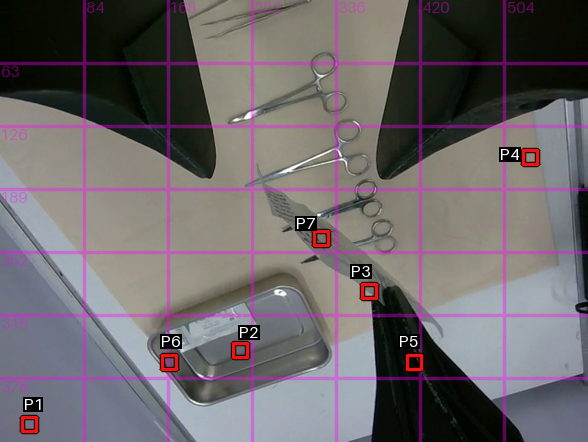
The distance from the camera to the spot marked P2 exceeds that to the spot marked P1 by 5.5 inches.
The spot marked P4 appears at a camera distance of 18.0 inches.
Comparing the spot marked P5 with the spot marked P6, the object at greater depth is the spot marked P6.
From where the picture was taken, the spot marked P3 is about 5.9 inches away.
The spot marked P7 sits 5.5 inches from the camera.
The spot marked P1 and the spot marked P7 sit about 19.5 inches from each other.
